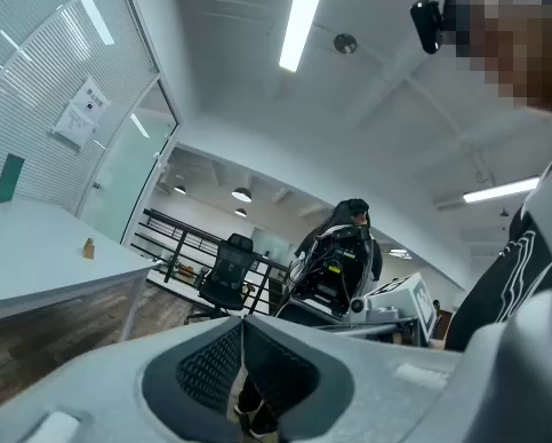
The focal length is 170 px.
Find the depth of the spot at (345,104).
2.55 m.

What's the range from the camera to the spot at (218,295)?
1.76 m.

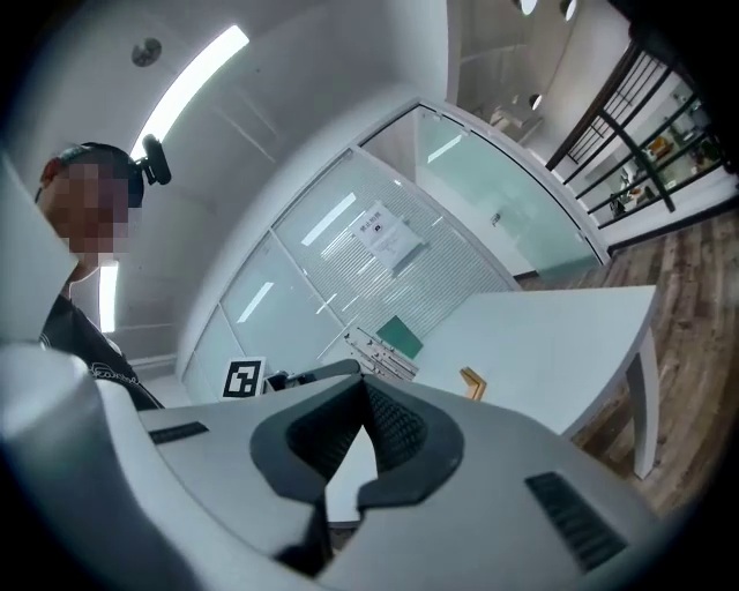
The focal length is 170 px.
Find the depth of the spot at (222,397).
0.17 m.

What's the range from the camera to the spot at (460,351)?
0.57 m.

